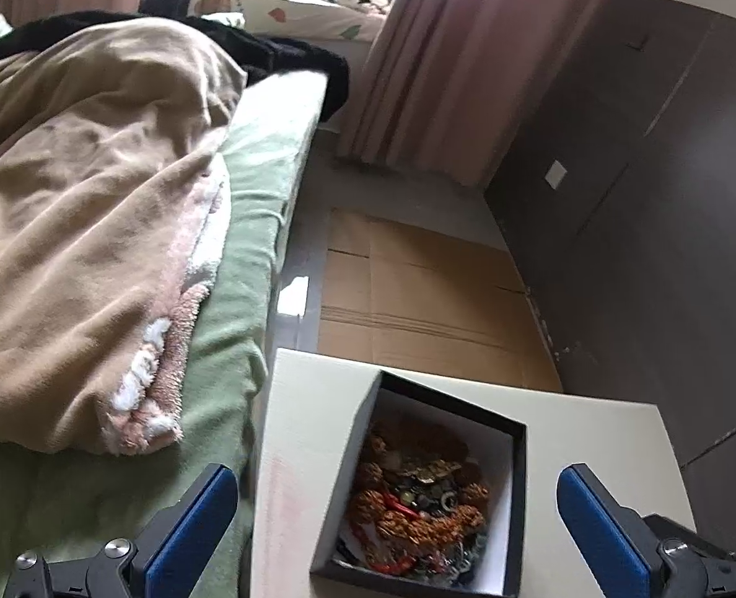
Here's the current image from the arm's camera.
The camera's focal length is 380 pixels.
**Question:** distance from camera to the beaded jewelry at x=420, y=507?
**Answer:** Roughly 19.4 centimetres

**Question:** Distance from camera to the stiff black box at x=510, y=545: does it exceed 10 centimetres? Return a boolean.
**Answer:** True

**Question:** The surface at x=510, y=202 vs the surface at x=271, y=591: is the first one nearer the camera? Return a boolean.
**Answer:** False

